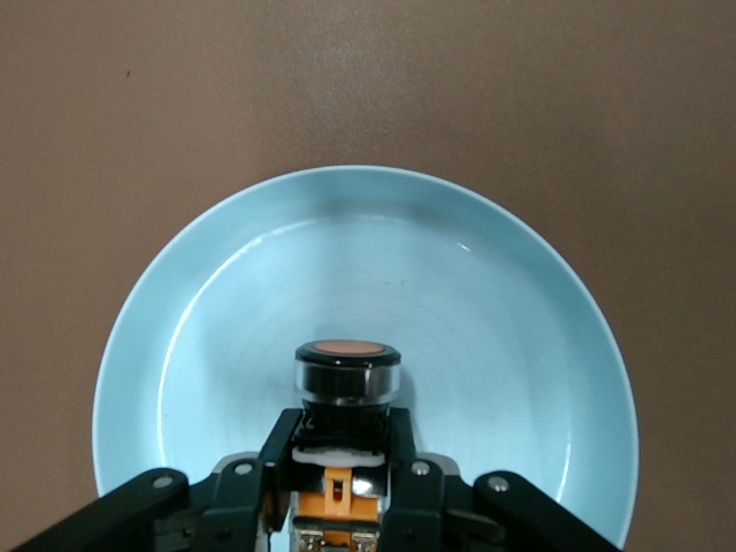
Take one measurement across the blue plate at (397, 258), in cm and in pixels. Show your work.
True span ~ 17.5 cm
Edge pixels: (118, 317), (625, 369)
Span in pixels = sqrt((625 - 118)**2 + (369 - 317)**2) = 510 px
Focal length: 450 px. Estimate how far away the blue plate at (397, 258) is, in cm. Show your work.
Distance from the camera = focal length * true span / span in pixels = 450 * 17.5 / 510 = 15.4 cm
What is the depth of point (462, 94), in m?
0.171
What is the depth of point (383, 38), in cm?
17.5
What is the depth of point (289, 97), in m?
0.178
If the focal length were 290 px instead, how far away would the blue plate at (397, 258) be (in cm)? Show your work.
Distance from the camera = focal length * true span / span in pixels = 290 * 17.5 / 510 = 10.0 cm
